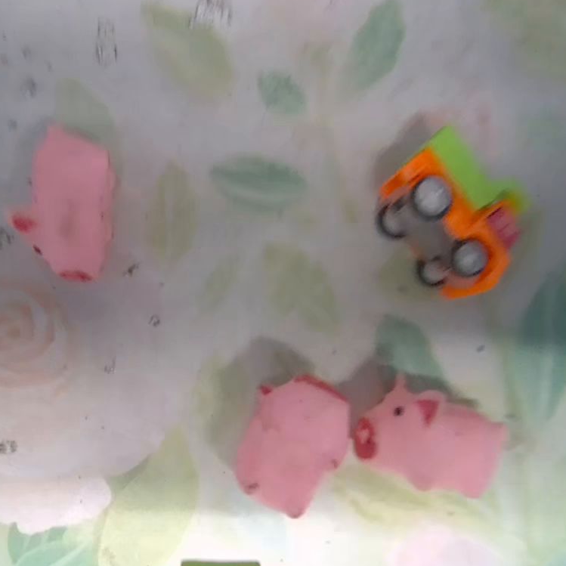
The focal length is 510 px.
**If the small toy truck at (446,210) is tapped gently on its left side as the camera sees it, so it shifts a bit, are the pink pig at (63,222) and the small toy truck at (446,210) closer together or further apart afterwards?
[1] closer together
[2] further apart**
2

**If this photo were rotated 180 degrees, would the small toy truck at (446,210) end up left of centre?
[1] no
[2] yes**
2

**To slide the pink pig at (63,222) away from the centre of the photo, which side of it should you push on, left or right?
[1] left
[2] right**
2

